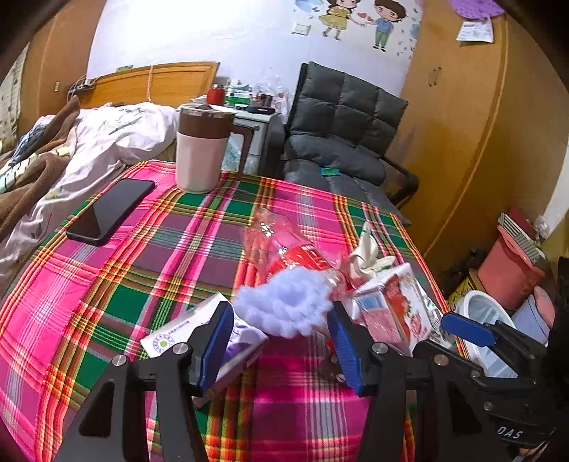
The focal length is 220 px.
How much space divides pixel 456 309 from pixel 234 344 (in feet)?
1.190

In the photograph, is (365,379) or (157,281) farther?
(157,281)

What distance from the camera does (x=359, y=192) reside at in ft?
2.067

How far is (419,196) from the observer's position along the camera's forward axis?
66.2cm

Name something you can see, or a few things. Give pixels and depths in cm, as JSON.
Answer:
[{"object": "fluffy lavender wad", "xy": [288, 306], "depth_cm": 12.2}, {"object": "plaid tablecloth", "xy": [142, 270], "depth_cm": 18.8}, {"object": "red label", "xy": [291, 252], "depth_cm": 17.6}, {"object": "grey padded chair", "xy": [341, 128], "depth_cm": 71.7}, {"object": "black phone", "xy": [110, 210], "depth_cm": 23.2}, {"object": "strawberry milk carton", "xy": [391, 312], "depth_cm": 14.5}]

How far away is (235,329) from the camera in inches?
5.28

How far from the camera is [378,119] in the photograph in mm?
666

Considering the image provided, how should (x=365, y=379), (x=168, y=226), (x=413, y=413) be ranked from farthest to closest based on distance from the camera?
(x=168, y=226), (x=413, y=413), (x=365, y=379)

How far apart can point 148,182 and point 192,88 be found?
1.048 meters

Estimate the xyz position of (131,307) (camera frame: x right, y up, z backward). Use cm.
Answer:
(-13.3, -5.2, -15.5)

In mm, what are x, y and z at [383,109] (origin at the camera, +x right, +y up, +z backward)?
(383, 524, -637)

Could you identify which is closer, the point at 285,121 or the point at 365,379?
the point at 365,379

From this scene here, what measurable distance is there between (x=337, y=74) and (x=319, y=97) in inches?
4.61

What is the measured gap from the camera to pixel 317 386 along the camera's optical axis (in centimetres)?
14.6

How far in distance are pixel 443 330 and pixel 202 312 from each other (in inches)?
8.39

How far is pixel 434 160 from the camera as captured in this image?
1.901 feet

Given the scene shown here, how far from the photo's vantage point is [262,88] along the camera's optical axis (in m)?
0.901

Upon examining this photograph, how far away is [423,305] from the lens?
0.538ft
